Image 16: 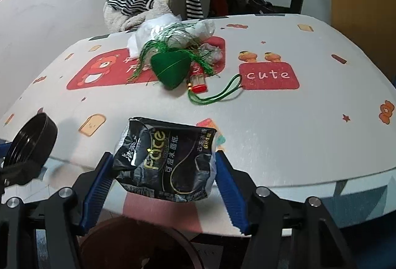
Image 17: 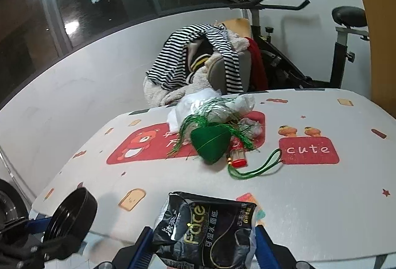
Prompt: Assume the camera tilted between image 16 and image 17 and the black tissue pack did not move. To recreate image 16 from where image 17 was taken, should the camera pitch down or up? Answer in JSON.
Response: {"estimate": "down"}

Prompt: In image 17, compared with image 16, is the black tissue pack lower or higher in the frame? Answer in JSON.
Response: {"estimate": "lower"}

